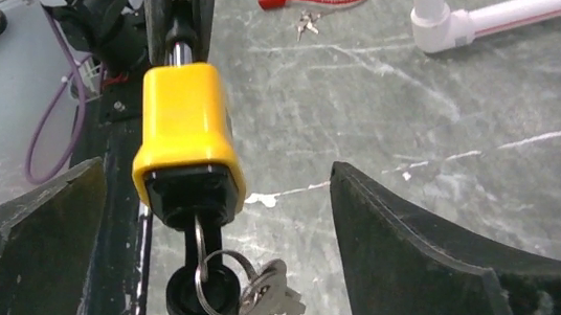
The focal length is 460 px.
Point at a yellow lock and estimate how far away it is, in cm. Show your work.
Pixel: (186, 126)
Endpoints: (142, 139), (231, 139)
Span in the image = 231 - 142 = 89 px
Physical span ~ 2.4 cm
Depth = focal length * physical span / span in the image = 460 * 2.4 / 89 = 12.4 cm
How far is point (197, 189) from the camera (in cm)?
12.1
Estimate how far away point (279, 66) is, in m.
0.52
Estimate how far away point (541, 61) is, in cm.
40.1
